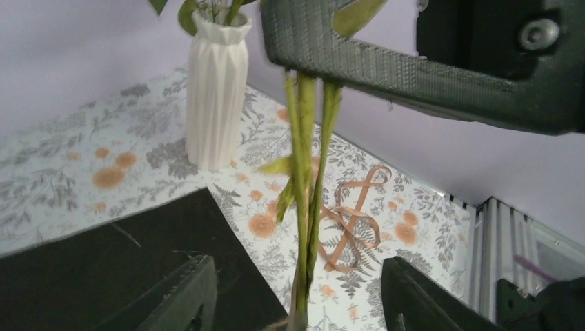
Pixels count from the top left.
<question>In a depth visualization where nearer surfaces are drawn brighter, which would appear brighter, the vase or the green leaf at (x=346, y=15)? Format: JSON</question>
<answer>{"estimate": "the green leaf"}</answer>
<question>Which way would a fan aimed from the vase at the green leaf push the air, right or left as seen by the camera? Format: JSON</question>
<answer>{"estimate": "right"}</answer>
<question>In a horizontally mirrored copy of this shot, the vase sits on which side of the green leaf, right or left? Format: JSON</question>
<answer>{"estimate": "right"}</answer>
<question>Assuming the green leaf and the vase were identical in real size, which would cover more pixels, the vase or the green leaf? Format: JSON</question>
<answer>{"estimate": "the green leaf"}</answer>
